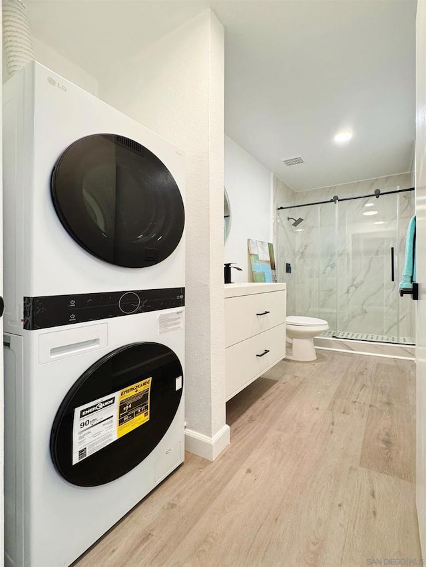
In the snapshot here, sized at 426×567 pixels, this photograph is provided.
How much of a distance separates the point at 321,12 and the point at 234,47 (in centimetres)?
48

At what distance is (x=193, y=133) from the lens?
1.43 m

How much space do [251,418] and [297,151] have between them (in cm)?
261

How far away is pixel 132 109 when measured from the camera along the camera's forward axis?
5.45ft

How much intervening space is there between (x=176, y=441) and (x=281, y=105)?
241cm

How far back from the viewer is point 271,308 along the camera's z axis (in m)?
2.13

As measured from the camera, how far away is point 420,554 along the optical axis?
925 mm

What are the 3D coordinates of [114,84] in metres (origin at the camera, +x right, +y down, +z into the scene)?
(-0.62, -1.25, 1.76)

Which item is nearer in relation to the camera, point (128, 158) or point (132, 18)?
point (128, 158)

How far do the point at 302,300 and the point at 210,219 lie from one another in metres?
2.84

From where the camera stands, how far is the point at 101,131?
37.8 inches

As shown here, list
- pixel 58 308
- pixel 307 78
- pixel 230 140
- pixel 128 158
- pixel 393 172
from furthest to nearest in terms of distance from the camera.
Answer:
1. pixel 393 172
2. pixel 230 140
3. pixel 307 78
4. pixel 128 158
5. pixel 58 308

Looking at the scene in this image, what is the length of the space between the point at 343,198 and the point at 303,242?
2.41 ft

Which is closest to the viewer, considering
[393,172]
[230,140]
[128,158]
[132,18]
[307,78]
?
[128,158]

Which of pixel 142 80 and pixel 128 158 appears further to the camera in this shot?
pixel 142 80

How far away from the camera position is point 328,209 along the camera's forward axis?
371 centimetres

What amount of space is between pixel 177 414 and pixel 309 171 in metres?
3.27

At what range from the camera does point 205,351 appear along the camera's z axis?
1429 mm

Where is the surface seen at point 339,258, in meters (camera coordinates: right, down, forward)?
(1.67, -0.33, 3.71)

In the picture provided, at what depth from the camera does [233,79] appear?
1.93 m

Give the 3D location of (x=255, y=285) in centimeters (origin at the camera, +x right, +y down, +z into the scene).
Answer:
(29, 1, 196)

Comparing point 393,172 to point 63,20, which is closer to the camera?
point 63,20

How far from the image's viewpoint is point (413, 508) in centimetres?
112
